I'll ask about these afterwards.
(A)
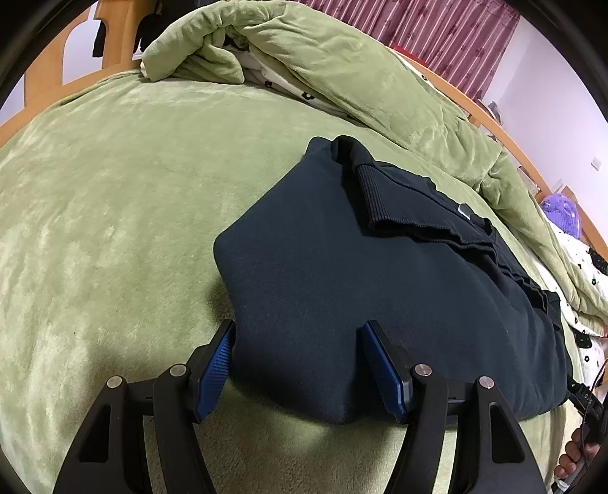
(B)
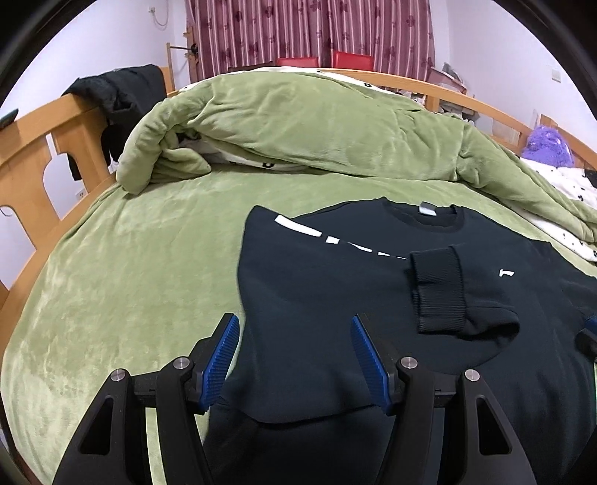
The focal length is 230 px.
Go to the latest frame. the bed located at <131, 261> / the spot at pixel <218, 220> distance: 16.8 cm
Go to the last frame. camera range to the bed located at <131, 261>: 31.0 cm
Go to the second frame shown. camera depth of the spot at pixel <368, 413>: 14.8 cm
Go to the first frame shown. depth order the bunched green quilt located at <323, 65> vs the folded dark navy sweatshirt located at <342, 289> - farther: the bunched green quilt
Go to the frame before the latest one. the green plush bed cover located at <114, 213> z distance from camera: 12.5 cm
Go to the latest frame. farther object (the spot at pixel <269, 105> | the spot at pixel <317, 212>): the spot at pixel <269, 105>
